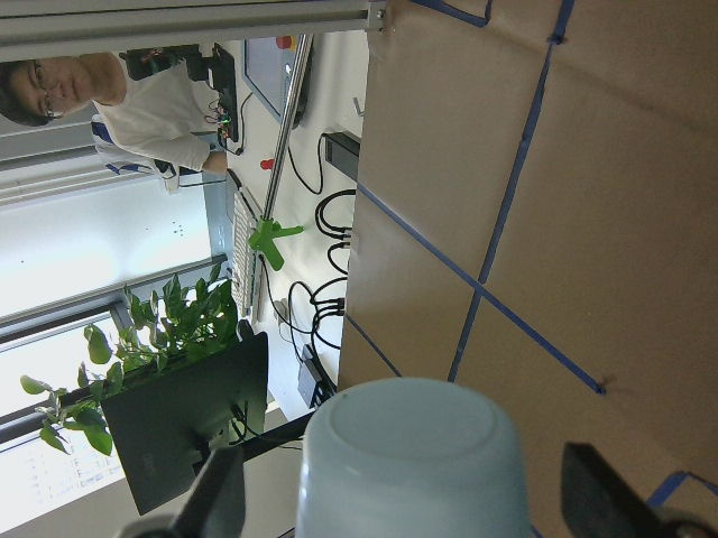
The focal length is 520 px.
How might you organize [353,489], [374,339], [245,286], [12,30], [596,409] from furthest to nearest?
[245,286] → [374,339] → [596,409] → [12,30] → [353,489]

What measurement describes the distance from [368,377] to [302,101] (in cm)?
48.5

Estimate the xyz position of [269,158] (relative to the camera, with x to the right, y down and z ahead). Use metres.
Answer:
(-0.192, -0.232, 1.097)

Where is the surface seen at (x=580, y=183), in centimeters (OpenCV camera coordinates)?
(17.6, -6.9, 41.9)

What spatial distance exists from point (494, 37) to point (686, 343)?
0.290 meters

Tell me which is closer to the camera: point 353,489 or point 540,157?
point 353,489

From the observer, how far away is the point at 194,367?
3.101ft

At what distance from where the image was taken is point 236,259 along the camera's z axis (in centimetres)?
143.1

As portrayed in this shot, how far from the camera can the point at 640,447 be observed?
44.8 cm

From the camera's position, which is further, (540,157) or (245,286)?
(245,286)

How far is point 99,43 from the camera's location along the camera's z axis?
1.345 ft

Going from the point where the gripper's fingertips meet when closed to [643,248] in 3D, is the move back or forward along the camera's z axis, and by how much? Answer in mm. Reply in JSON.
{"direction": "forward", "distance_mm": 230}

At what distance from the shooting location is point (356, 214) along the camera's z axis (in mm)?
724

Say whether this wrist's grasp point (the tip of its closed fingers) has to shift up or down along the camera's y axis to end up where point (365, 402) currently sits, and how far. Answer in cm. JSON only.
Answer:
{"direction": "up", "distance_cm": 2.1}

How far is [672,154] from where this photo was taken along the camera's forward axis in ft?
1.158

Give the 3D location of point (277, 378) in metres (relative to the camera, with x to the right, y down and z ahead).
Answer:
(-0.240, 0.314, 1.497)

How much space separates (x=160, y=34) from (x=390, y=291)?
0.416m

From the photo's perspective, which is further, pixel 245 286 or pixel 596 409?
pixel 245 286

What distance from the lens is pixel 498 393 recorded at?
1.923 ft

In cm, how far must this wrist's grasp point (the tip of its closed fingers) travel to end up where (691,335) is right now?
31.8

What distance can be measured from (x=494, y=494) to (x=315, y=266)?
3.122 ft

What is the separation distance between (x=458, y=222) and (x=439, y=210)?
0.097 feet

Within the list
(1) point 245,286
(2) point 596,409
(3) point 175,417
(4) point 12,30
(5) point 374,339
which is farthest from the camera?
(1) point 245,286

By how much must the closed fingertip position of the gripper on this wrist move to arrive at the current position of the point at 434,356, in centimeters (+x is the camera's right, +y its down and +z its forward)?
(8.3, 5.6, 51.1)

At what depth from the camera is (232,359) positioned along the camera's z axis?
0.999 meters

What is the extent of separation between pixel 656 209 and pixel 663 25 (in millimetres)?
122

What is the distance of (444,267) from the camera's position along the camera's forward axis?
597 millimetres
